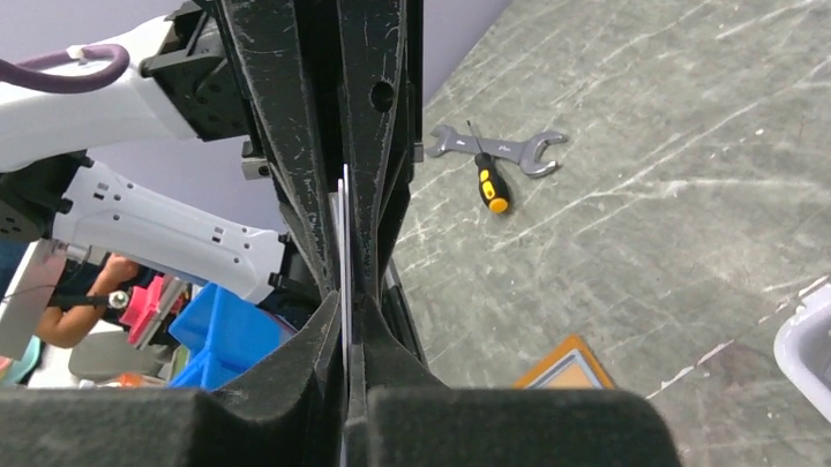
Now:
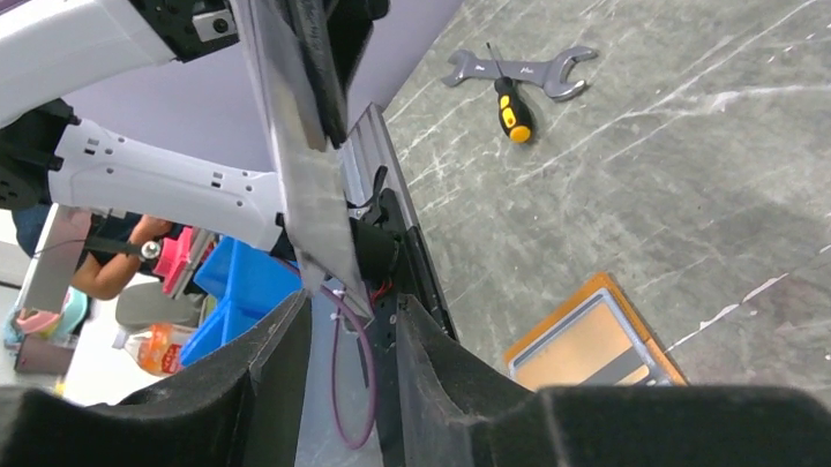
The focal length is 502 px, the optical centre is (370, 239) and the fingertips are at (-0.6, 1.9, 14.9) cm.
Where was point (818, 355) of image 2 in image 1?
[761, 413]
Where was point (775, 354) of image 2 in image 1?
[725, 412]
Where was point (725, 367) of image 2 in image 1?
[684, 423]
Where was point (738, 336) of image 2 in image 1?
[694, 395]
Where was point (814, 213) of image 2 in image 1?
[752, 288]
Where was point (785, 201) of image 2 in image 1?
[729, 277]
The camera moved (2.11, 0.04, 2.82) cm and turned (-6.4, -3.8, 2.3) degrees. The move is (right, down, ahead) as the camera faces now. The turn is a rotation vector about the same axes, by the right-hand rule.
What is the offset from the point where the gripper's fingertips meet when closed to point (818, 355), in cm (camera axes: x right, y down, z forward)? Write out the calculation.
In image 1: (761, 413)
Lens distortion: small
With the camera's turn undone = (761, 413) rotated by (6.4, 3.8, -2.3) degrees = (810, 343)
Shift in y = 343 - 355 = -12 px
Pixels from centre = 343 - 239 = 104 px
Depth = (focal length * move down - pixels from centre * move ahead) / shift = (502 * 0.04 - 104 * 2.82) / (-12) = (20.08 - 293.28) / (-12) = -273.2 / (-12) = 22.8 cm
Right of the camera ~ 20.6 cm
Down from the camera ~ 5.3 cm
Offset = (right, down, depth) - fingertips = (20.6, 5.3, 22.8) - (-0.6, 1.9, 14.9) = (21.2, 3.4, 7.9) cm
Between the fingers? no
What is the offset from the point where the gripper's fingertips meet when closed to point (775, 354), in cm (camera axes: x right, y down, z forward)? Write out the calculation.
In image 1: (725, 412)
Lens distortion: small
With the camera's turn undone = (725, 412) rotated by (6.4, 3.8, -2.3) degrees = (771, 343)
Shift in y = 343 - 354 = -11 px
Pixels from centre = 343 - 239 = 104 px
Depth = (focal length * move down - pixels from centre * move ahead) / shift = (502 * 0.04 - 104 * 2.82) / (-11) = (20.08 - 293.28) / (-11) = -273.2 / (-11) = 24.8 cm
Right of the camera ~ 20.3 cm
Down from the camera ~ 5.8 cm
Offset = (right, down, depth) - fingertips = (20.3, 5.8, 24.8) - (-0.6, 1.9, 14.9) = (20.9, 3.9, 9.9) cm
Between the fingers? no
